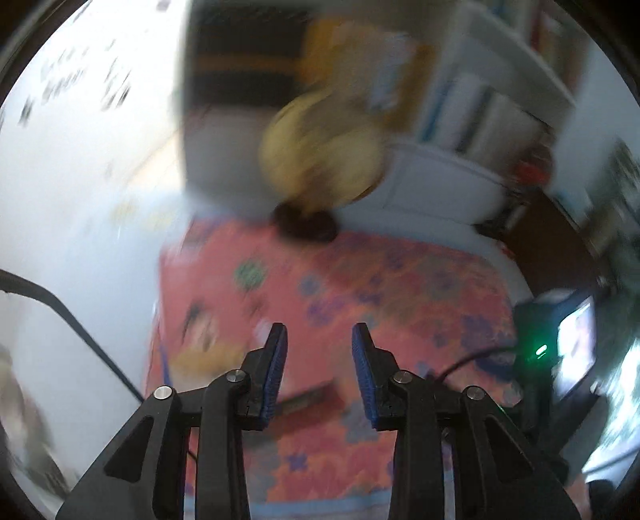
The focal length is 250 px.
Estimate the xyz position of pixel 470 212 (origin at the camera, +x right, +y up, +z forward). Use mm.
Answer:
(458, 161, 620)

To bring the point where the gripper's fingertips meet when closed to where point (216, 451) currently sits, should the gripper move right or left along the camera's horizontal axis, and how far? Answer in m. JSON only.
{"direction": "left", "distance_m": 0.026}

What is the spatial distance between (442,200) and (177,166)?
73.0cm

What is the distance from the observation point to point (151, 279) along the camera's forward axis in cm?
33.3

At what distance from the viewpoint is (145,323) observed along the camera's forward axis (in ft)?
0.935

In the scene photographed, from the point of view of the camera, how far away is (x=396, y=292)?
405 mm

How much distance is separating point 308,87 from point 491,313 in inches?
23.68

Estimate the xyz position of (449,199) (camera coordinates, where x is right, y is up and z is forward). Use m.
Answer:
(0.360, 0.183, 0.584)

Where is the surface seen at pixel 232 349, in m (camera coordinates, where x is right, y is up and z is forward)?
(-0.089, -0.087, 0.236)

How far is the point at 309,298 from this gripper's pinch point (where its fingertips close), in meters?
0.234

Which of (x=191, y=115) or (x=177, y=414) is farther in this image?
(x=191, y=115)

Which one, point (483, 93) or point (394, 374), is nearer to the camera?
point (394, 374)

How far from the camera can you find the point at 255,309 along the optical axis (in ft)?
0.892

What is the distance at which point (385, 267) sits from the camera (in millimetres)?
438

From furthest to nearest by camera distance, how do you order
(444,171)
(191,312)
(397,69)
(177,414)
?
(444,171), (397,69), (191,312), (177,414)

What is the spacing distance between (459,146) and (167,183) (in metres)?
0.748

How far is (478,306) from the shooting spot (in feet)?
1.396

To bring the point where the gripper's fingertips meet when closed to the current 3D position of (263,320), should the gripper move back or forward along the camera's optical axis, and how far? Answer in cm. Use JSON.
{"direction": "forward", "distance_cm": 13.5}

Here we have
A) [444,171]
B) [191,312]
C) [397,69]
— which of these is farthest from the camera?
[444,171]

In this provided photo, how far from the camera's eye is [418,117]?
0.443 metres

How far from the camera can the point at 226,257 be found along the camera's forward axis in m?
0.310

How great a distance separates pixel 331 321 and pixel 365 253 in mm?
163

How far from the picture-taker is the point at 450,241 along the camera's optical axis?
1.854 ft

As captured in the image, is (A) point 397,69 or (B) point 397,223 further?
(B) point 397,223

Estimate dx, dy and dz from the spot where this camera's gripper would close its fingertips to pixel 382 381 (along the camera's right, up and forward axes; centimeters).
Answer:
(2.4, -0.7, -5.1)

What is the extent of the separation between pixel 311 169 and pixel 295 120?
0.072m

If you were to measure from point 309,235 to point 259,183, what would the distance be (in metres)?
0.186
